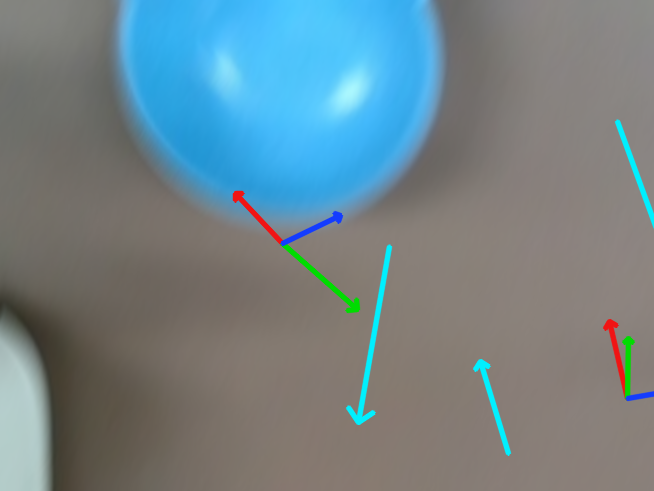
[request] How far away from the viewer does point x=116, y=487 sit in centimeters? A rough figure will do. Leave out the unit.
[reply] 50
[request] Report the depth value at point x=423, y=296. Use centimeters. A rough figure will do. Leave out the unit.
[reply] 44
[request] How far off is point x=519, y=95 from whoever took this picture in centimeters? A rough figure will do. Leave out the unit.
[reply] 41
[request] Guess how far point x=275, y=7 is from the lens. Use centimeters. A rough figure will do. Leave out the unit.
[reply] 40
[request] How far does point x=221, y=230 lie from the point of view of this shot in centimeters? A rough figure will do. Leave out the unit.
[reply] 44
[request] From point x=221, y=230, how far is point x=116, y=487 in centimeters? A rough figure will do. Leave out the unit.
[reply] 18
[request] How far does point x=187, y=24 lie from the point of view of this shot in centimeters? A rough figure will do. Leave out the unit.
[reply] 39
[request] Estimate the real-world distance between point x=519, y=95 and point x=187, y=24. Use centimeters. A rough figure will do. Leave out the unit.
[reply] 16
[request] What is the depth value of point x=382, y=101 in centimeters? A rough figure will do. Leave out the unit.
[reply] 40
